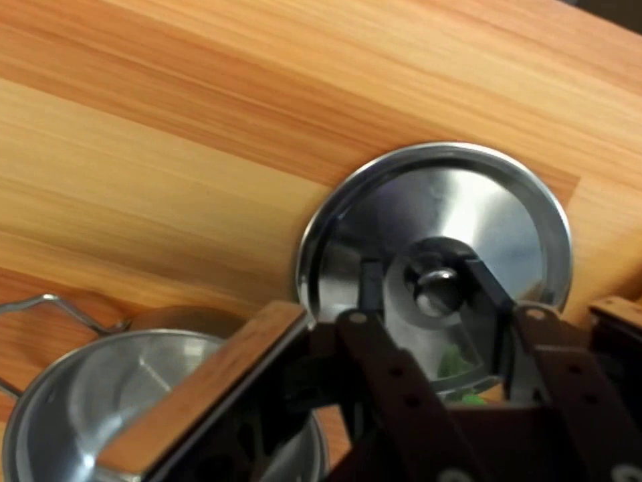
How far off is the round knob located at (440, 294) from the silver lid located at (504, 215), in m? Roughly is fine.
Best guess: 0.04 m.

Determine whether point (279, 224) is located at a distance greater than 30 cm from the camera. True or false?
False

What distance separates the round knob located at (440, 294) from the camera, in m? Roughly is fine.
Close to 0.15 m.

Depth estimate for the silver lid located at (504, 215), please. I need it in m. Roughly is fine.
It's about 0.16 m away.

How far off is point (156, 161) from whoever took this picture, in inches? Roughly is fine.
It's 6 in away.

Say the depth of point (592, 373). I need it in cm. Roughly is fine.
9 cm from the camera.

